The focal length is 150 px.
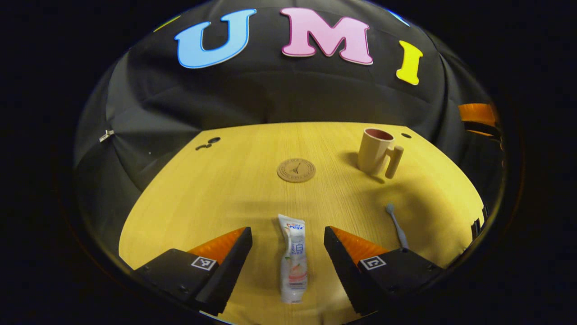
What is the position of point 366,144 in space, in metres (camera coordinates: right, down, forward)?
(0.185, -0.058, 0.304)

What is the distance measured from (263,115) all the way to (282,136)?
0.550 feet

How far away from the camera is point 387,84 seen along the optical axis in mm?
414

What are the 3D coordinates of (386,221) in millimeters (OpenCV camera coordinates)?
(180, 115, 201)

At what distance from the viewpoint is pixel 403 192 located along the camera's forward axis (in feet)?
0.828

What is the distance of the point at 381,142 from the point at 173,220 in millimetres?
490

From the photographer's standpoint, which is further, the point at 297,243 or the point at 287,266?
the point at 297,243

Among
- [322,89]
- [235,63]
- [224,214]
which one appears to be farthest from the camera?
[322,89]

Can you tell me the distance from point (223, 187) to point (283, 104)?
0.426 m

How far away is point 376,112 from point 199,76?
0.756 meters

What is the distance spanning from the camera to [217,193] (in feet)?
0.928

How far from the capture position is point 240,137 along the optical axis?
0.508m

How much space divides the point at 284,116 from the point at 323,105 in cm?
17.4

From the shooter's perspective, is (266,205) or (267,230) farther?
(266,205)

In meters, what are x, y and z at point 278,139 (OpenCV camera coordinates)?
(-0.032, -0.103, 0.481)

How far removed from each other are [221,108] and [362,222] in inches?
25.06

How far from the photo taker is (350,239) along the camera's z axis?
0.111 metres

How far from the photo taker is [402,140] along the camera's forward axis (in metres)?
0.463

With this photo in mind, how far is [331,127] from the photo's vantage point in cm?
55.3

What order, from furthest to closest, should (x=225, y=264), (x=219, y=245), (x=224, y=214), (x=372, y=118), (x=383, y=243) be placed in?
(x=372, y=118) → (x=224, y=214) → (x=383, y=243) → (x=219, y=245) → (x=225, y=264)

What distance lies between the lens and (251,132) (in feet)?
1.769

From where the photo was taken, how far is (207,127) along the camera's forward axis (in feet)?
1.861

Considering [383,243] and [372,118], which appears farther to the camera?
[372,118]
